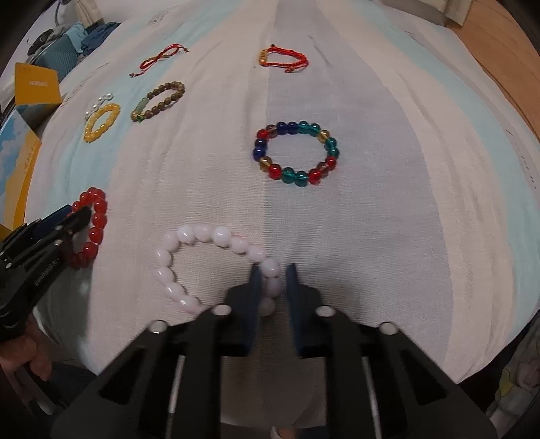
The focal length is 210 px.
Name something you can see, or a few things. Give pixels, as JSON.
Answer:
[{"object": "red bracelet", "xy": [98, 216]}, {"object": "pale pink bead bracelet", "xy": [203, 233]}, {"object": "multicoloured bracelet", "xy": [297, 154]}]

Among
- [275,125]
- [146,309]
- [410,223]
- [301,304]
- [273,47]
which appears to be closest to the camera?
[301,304]

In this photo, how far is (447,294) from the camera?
11.0 cm

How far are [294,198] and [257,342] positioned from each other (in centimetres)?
9.5

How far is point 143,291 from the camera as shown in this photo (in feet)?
0.371

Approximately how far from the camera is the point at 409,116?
0.173 m

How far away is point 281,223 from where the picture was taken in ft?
0.432

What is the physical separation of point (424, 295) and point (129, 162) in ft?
0.854

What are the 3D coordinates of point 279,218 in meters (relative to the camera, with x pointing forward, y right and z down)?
(0.133, 0.003, -0.001)

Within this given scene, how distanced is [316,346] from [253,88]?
8.54 inches

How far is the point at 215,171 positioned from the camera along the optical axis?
0.145m

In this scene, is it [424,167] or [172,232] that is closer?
[172,232]

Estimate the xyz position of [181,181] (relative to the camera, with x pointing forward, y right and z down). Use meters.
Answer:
(0.142, -0.069, -0.029)

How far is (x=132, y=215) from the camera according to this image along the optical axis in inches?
5.19

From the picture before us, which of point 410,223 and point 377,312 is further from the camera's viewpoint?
point 410,223

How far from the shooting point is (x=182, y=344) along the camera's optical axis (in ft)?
0.202

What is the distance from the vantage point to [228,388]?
9.3cm
